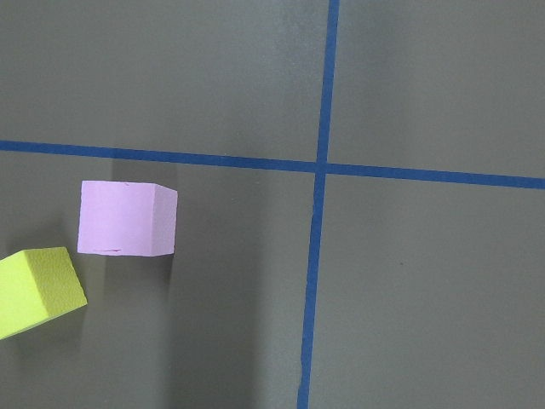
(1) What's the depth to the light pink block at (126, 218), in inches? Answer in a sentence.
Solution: The distance between the lens and the light pink block at (126, 218) is 12.6 in.
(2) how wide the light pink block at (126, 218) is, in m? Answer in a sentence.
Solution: Side to side, the width of the light pink block at (126, 218) is about 0.083 m.
